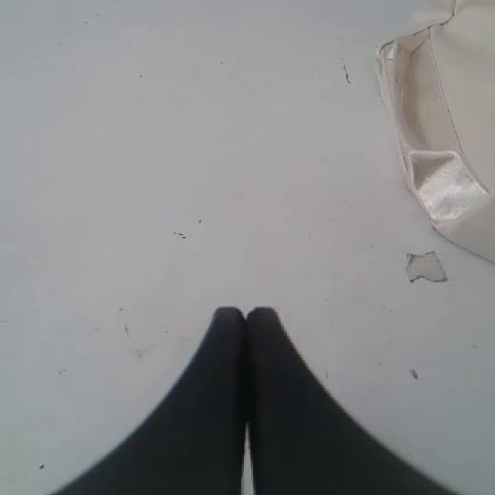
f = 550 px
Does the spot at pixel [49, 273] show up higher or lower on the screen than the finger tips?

The spot at pixel [49, 273] is higher in the frame.

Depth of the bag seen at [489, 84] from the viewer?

Roughly 0.357 m from the viewpoint.

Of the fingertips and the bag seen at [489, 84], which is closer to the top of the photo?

The bag seen at [489, 84] is nearer the top of the photo than the fingertips.

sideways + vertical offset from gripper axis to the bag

Move the gripper 0.160 m right and 0.015 m up.

